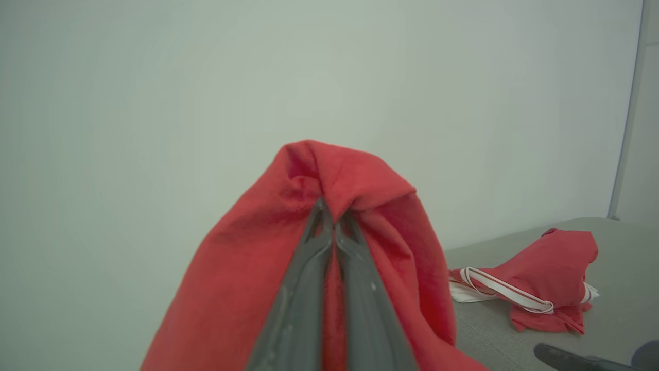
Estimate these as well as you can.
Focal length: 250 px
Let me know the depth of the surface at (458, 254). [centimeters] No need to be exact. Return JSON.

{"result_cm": 72}

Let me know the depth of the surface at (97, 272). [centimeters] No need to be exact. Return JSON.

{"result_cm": 46}

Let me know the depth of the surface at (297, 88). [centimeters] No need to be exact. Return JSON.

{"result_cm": 52}

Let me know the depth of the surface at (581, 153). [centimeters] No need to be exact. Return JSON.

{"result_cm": 102}

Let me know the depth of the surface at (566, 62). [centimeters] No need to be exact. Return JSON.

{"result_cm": 83}

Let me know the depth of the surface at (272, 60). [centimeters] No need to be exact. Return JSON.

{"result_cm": 49}

